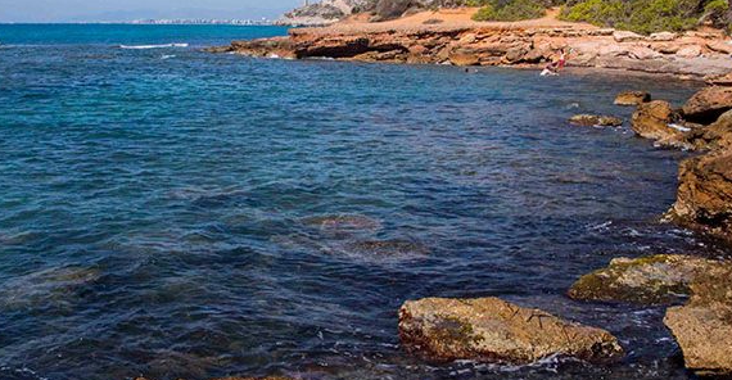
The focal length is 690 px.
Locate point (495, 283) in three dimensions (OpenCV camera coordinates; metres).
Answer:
(2.33, 1.68, 12.70)

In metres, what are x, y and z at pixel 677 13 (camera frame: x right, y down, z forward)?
(28.23, -16.05, 64.22)

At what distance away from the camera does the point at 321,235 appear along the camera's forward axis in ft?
50.4

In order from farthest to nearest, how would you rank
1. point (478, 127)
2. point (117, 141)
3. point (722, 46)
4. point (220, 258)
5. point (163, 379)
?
point (722, 46)
point (478, 127)
point (117, 141)
point (220, 258)
point (163, 379)

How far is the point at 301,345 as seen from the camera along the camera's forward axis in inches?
401

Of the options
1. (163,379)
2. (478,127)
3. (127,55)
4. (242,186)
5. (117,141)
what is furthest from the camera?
(127,55)

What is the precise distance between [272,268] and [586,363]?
20.2ft

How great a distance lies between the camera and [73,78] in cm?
4770

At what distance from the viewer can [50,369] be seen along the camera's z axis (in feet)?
30.4

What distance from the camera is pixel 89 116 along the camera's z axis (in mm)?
31225

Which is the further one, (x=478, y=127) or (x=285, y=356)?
(x=478, y=127)

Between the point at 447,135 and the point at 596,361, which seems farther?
the point at 447,135

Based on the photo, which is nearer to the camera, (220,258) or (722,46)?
(220,258)

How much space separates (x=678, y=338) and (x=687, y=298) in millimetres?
3154

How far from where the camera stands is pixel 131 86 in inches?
1728

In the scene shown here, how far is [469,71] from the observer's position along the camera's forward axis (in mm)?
55194

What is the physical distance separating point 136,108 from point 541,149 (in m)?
20.1

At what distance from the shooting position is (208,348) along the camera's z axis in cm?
1005

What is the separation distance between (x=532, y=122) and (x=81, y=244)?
72.4 feet

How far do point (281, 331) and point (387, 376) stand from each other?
2.13 m

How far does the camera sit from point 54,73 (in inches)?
2012

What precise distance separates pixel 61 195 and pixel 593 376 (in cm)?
1402

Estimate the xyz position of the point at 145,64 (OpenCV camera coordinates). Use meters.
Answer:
(-19.93, -11.33, 61.86)
